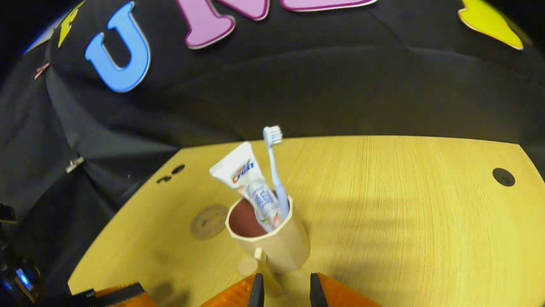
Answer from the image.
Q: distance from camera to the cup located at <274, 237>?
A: 0.178 m
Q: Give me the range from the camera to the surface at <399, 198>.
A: 0.258 m
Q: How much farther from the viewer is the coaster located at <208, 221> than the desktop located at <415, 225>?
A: 0.155 m
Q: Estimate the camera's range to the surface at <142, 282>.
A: 0.260 m
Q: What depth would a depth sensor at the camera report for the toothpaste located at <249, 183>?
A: 0.204 m
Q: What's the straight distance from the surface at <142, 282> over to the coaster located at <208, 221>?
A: 0.206 m
